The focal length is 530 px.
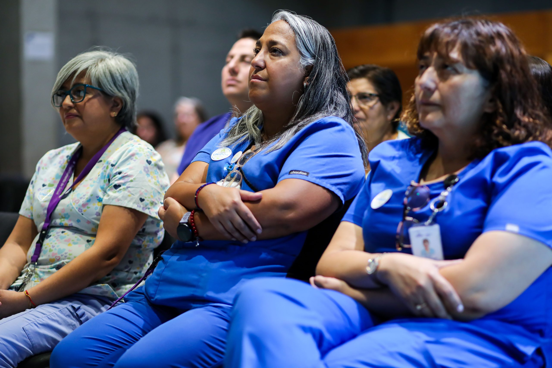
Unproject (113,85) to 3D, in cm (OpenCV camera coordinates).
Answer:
(-68, -41, 221)

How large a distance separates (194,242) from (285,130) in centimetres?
48

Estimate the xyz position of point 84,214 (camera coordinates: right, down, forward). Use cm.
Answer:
(-74, 12, 203)

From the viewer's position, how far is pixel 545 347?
125cm

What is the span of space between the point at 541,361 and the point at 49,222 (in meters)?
1.77

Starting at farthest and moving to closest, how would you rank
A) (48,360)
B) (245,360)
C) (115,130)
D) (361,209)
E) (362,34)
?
(362,34) > (115,130) > (48,360) > (361,209) > (245,360)

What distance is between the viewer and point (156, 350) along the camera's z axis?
1.40m

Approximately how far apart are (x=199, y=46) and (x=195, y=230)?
579cm

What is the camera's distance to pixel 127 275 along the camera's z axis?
6.88ft

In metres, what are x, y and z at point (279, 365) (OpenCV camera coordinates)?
(0.01, 0.38, 1.10)

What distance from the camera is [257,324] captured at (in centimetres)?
115

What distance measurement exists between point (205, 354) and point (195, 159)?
77 centimetres

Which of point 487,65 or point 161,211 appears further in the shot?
point 161,211

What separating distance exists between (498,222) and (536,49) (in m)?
5.11

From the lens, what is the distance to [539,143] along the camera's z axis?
1.27 meters

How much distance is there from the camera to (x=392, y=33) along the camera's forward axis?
6.48m

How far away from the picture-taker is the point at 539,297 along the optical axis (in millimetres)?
1253

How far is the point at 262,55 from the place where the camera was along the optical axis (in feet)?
5.97

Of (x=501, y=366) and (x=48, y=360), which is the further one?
(x=48, y=360)

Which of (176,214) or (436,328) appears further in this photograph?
(176,214)

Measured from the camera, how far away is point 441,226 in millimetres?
1292

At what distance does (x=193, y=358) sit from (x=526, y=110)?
3.51ft

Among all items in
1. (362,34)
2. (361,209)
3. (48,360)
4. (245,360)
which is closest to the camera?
(245,360)
